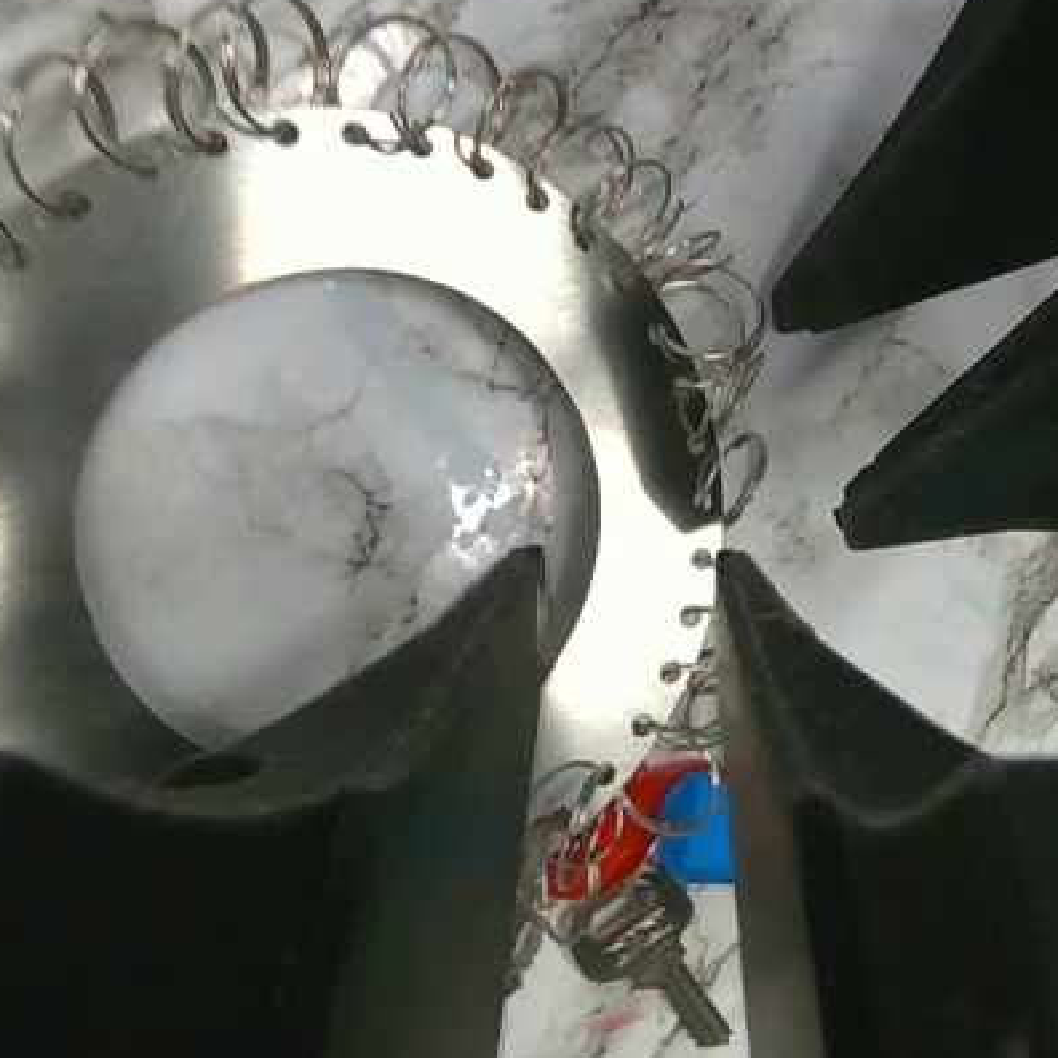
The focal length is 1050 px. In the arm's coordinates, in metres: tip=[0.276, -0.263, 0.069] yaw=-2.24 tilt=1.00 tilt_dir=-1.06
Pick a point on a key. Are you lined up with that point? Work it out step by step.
Key: pixel (631, 944)
Going straight down, the gripper lands at: (490, 548)
Gap right in the picture ≈ 0.030 m
Gap up in the picture ≈ -0.082 m
Picture right, in the arm's axes = (cos(yaw), sin(yaw)) = (cos(-2.24), sin(-2.24)) = (-0.620, -0.784)
Picture up, in the arm's axes = (-sin(yaw), cos(yaw)) = (0.784, -0.620)
Move = gap right × picture right + gap up × picture up = 0.030 × (-0.620, -0.784) + (-0.082) × (0.784, -0.620) = (-0.083, 0.027) m
Target = tip + move = (0.276, -0.263) + (-0.083, 0.027) = (0.193, -0.236) m
Distance to move = √((-0.083)² + 0.027²) = 0.087 m
Lined up (within 0.02 m)? 0.087 ≥ 0.02, so no
